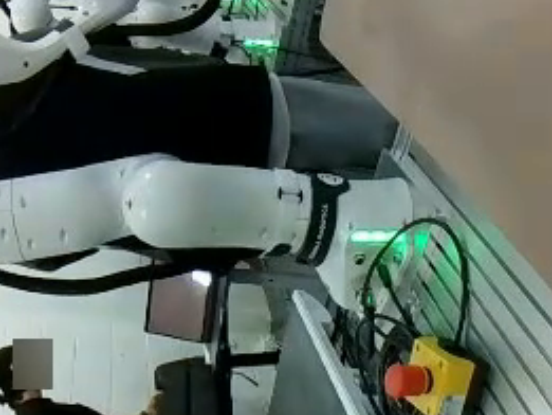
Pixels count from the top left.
depth of pixel (292, 37)
(in meters) Tell me briefly. Somewhere near 2.041 m.
Check whether the distance from the camera to pixel (350, 388) exceeds 0.5 m. yes
What's nearer the camera in this picture, pixel (354, 43) or pixel (536, 128)? Tell me briefly. Going with pixel (536, 128).
Camera-wise, pixel (502, 403) or pixel (413, 187), which is closer? Tell me briefly. I'd say pixel (502, 403).
I'd like the distance from the camera to pixel (324, 221). (in meters) Tell me briefly. Somewhere near 1.016 m.
how far between pixel (292, 37) and pixel (502, 403)
(in meters) Tell me briefly. About 1.451 m.
Distance between pixel (536, 128) and pixel (324, 221) please
(in meters) Tell me briefly. It's about 0.499 m.
